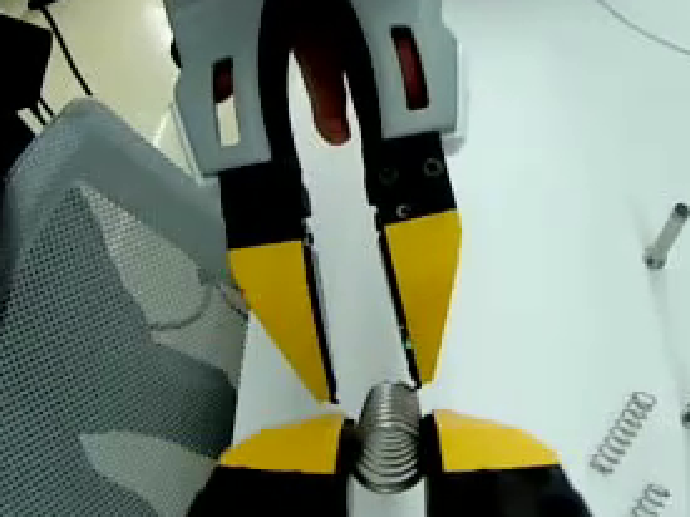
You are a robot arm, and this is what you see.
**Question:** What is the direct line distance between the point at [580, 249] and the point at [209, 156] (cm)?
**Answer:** 27 centimeters.

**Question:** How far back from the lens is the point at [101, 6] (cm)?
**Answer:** 218 centimeters.

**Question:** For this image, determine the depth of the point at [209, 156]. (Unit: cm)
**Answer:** 14 centimeters.

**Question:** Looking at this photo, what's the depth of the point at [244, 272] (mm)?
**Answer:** 141 millimeters.

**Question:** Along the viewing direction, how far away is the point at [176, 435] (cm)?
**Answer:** 33 centimeters.

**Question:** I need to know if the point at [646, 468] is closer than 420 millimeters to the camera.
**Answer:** Yes.

